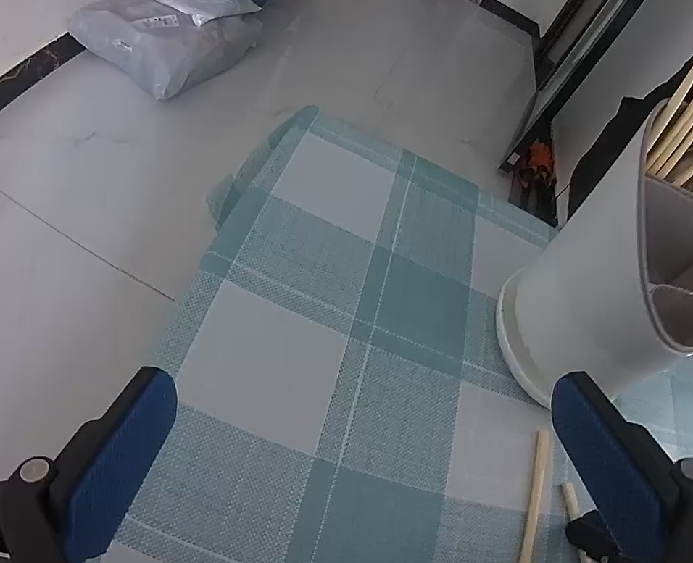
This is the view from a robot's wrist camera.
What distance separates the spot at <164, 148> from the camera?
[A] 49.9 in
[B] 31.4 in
B
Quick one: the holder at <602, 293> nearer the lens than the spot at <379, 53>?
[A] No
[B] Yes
B
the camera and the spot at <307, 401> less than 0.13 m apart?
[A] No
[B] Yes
A
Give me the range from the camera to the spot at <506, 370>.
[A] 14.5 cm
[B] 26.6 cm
B
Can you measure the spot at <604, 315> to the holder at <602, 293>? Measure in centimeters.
1.1 cm
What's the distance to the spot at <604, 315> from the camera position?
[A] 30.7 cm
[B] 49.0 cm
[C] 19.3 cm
C
